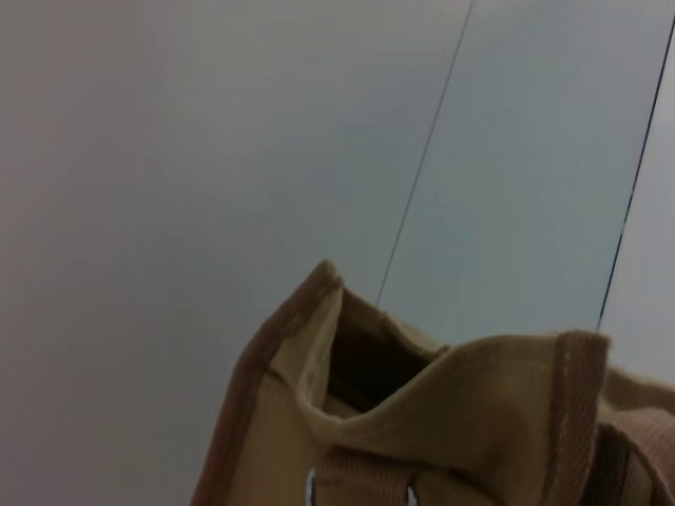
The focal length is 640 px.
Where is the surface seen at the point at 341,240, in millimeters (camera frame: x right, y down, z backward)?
(10, -14, -592)

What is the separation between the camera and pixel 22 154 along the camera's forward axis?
1.397ft

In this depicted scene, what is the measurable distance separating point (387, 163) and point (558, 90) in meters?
0.298

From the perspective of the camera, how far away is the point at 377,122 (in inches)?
24.20

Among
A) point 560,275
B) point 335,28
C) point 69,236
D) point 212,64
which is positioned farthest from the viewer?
point 560,275

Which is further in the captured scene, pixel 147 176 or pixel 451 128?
pixel 451 128

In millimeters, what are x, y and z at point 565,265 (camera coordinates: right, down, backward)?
(295, 12, -810)

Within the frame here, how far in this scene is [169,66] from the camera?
483 millimetres

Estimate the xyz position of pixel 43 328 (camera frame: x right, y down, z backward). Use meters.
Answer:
(-0.194, 0.049, -0.438)

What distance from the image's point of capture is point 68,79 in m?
0.440

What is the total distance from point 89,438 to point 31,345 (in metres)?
0.080

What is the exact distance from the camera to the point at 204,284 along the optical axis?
509 mm

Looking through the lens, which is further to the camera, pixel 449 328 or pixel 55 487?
pixel 449 328

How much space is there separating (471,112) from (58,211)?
0.443m

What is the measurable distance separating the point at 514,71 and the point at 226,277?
43.1 centimetres

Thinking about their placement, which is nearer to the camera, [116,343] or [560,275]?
[116,343]

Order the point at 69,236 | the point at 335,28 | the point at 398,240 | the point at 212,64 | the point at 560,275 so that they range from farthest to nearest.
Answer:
1. the point at 560,275
2. the point at 398,240
3. the point at 335,28
4. the point at 212,64
5. the point at 69,236

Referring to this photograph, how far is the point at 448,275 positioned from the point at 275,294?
218 mm

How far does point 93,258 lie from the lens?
1.496 ft

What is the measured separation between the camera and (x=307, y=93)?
562mm

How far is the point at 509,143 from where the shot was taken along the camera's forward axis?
737 millimetres

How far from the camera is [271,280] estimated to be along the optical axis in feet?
1.796

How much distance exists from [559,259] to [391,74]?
339 mm
